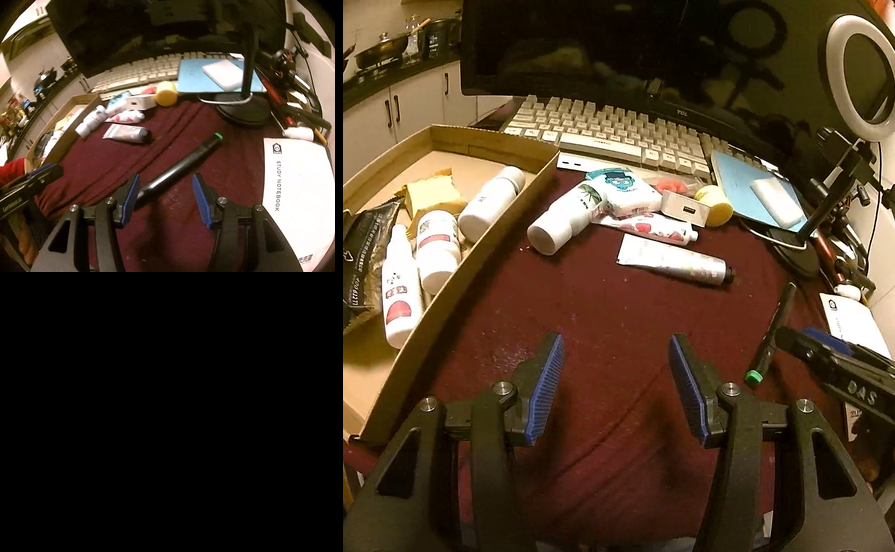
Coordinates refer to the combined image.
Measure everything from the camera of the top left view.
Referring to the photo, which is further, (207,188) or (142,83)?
(142,83)

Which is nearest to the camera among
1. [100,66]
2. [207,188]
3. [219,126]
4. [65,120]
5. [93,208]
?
[93,208]

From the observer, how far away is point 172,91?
21.5 centimetres

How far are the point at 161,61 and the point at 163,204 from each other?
1.127ft

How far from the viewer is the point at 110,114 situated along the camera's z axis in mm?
244

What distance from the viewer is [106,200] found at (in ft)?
0.241

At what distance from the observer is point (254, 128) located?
0.526 feet

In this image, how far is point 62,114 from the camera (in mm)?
349

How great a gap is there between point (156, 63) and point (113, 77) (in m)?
0.146

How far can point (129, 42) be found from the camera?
29.4 centimetres

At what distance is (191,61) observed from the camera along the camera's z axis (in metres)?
0.256

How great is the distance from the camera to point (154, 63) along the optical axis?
31.5 cm

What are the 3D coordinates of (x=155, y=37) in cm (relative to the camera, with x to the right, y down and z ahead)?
(-2.9, -29.4, 27.2)

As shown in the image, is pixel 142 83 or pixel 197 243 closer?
pixel 197 243

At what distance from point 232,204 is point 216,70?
236 millimetres

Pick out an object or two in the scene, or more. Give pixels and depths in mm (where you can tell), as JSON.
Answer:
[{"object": "green cap", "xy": [219, 136], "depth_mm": 158}, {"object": "white study notebook", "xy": [297, 188]}, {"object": "black stand", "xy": [245, 108], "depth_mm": 170}]

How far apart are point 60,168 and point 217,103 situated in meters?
0.253

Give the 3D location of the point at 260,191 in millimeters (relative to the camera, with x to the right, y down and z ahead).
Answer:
(106, 57, 109)
